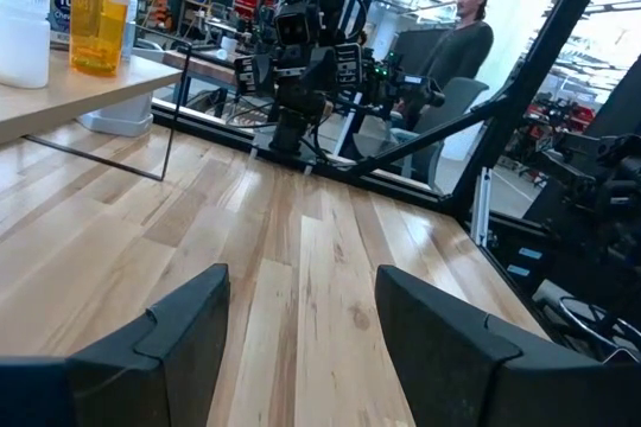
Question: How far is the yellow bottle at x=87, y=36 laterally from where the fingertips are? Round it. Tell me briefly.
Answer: Approximately 16 centimeters left.

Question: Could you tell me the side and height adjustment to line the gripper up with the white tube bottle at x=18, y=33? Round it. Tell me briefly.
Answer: The offset is 16 centimeters left and 8 centimeters up.

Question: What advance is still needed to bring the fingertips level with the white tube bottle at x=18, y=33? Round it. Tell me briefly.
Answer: Something like 15 centimeters.

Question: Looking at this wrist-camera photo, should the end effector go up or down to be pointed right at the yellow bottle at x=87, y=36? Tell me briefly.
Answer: It's up.

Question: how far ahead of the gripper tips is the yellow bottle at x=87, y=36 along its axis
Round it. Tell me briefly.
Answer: Close to 24 centimeters.

